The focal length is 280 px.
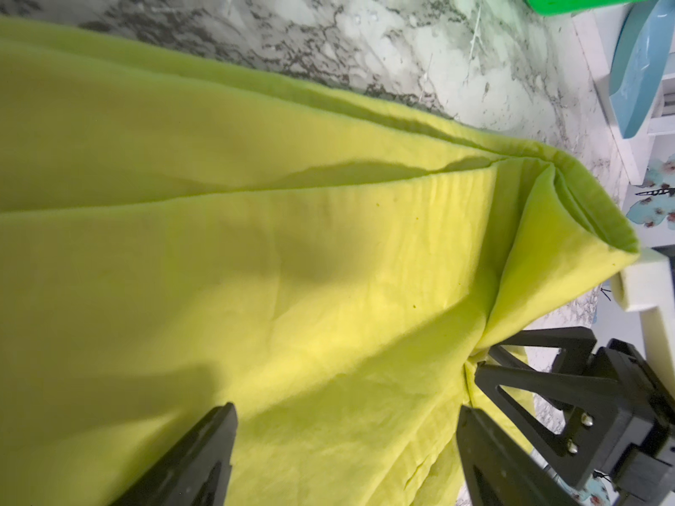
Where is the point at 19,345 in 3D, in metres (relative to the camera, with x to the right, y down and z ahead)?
(-0.082, 0.022, 0.075)

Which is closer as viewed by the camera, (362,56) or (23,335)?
(23,335)

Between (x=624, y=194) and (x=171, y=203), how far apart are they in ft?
2.571

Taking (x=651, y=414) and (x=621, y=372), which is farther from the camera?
(x=621, y=372)

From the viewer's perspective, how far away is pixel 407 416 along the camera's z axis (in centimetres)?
15.6

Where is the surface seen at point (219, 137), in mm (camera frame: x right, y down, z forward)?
(-39, -36, 97)

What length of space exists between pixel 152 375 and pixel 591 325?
2.569 ft

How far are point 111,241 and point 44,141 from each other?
0.087 ft

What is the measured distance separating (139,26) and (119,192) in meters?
0.049

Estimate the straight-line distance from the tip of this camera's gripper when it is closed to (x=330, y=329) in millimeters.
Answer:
42

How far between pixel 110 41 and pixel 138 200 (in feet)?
0.134

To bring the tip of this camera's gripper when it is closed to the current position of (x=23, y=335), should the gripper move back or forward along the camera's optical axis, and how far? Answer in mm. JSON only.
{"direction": "back", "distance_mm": 19}

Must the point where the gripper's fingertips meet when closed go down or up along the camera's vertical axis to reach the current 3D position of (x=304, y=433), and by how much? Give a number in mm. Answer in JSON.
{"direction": "down", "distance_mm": 25}

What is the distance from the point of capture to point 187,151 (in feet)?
0.304

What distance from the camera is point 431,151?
0.161m

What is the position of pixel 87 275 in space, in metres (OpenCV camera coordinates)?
(-0.069, 0.006, 0.081)

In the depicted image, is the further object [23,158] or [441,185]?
[441,185]

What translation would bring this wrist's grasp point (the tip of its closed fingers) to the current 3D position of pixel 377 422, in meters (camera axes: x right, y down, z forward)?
(0.018, 0.031, 0.053)

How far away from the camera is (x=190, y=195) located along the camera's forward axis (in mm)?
94

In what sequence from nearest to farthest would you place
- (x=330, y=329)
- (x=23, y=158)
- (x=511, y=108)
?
(x=23, y=158), (x=330, y=329), (x=511, y=108)

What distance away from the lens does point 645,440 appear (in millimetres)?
147

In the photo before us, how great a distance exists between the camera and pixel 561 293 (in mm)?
174

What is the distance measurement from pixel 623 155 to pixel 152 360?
2.251 feet

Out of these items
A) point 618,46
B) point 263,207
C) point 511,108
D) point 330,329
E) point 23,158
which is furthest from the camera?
point 618,46

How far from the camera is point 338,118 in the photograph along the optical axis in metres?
0.123

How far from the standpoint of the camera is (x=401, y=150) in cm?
14.6

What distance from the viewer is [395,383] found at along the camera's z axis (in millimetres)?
156
